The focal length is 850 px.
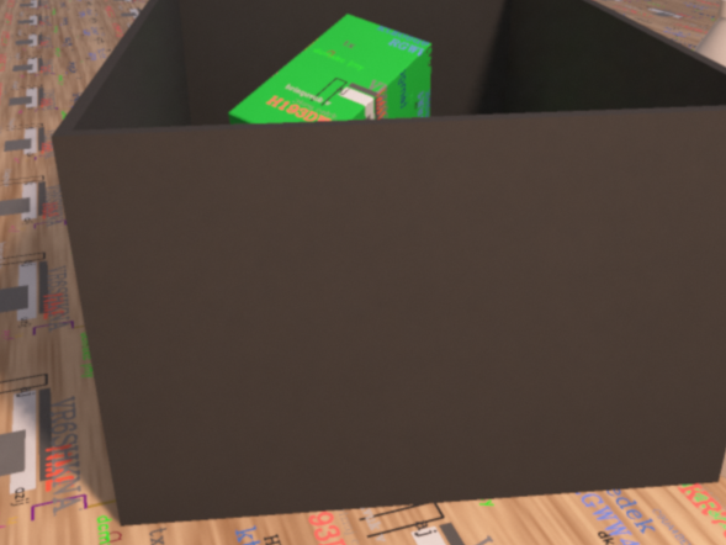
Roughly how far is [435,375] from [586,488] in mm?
94

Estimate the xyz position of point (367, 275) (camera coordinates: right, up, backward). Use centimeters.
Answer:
(0.2, -0.1, -31.3)

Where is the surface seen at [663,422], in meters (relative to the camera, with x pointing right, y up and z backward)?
(0.126, -0.063, -0.360)

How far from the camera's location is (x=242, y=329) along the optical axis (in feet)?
1.045

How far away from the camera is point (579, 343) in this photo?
337 millimetres

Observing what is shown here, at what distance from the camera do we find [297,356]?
1.071ft

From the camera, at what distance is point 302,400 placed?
1.102ft

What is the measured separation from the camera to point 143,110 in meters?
0.433

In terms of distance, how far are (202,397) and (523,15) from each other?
41.0cm

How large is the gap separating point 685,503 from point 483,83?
39.4 centimetres

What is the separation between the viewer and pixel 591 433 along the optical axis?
0.358 meters

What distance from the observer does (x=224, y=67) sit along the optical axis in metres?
0.644

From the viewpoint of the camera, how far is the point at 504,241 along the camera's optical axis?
1.026ft

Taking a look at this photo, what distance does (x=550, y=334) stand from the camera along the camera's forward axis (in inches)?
13.13

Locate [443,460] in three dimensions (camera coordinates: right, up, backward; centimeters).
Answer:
(3.4, -7.9, -35.7)

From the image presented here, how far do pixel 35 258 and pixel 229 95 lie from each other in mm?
191

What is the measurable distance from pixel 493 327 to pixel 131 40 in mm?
225
